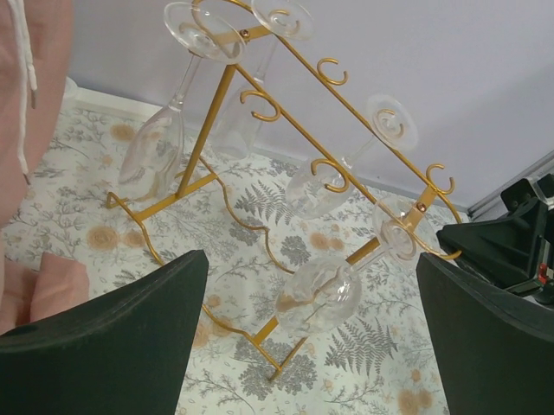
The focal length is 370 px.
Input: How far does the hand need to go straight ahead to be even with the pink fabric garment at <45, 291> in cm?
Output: I'd say 7.8cm.
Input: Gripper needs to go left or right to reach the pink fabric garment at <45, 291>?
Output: Going by the photo, left.
